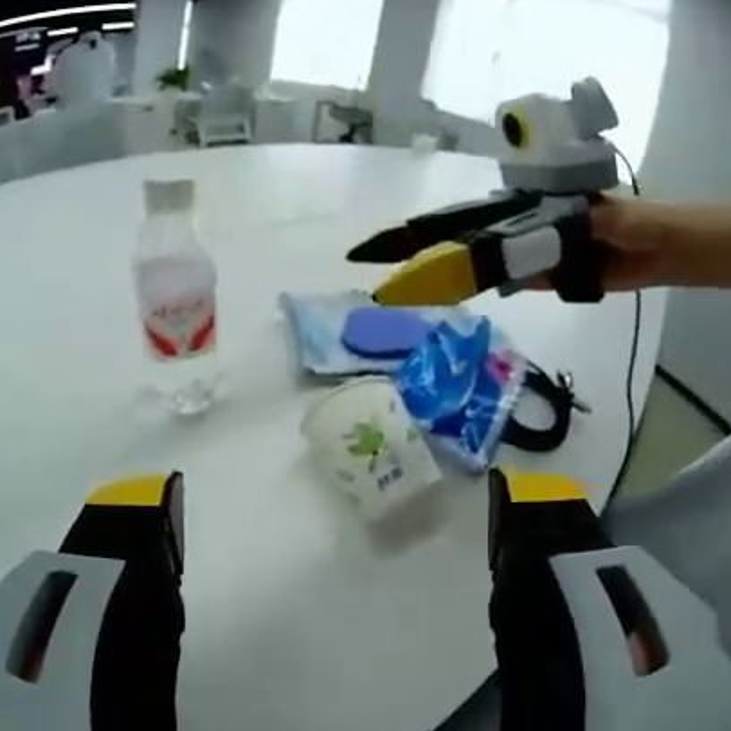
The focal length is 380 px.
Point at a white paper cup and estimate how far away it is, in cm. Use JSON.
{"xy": [368, 445], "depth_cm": 21.4}
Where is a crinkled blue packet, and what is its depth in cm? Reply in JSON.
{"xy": [460, 382], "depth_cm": 30.5}
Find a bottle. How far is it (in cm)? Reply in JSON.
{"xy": [175, 274], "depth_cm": 21.1}
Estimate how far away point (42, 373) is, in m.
0.277
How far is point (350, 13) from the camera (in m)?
2.812
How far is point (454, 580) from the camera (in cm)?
19.2
